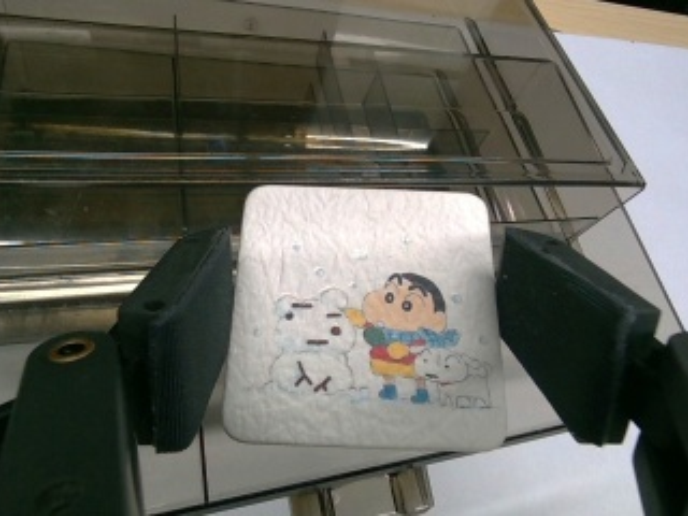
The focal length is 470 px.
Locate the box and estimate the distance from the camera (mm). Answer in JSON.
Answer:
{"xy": [256, 162], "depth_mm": 124}

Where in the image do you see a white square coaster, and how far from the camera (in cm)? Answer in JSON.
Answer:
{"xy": [362, 312], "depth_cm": 9.2}

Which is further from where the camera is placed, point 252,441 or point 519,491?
point 519,491

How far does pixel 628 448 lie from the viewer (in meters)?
0.23

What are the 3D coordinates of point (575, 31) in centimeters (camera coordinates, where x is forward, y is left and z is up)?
(42.8, -21.1, 20.8)

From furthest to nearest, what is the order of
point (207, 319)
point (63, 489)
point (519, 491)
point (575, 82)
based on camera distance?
point (519, 491), point (575, 82), point (207, 319), point (63, 489)

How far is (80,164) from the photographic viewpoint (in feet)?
0.36

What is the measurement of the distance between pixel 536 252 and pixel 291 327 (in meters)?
0.05

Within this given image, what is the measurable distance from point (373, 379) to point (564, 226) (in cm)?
12.4

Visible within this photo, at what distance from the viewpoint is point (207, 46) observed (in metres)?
0.21

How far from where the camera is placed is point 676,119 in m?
0.38

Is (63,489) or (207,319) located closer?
(63,489)

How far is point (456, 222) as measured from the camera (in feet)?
0.33

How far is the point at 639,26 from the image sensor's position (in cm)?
47.2

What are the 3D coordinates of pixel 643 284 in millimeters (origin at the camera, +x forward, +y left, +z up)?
(154, -99, -9)

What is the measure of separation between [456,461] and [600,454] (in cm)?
7.7

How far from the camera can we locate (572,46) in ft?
1.28

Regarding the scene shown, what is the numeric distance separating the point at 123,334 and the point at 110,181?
0.06 m

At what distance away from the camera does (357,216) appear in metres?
0.10
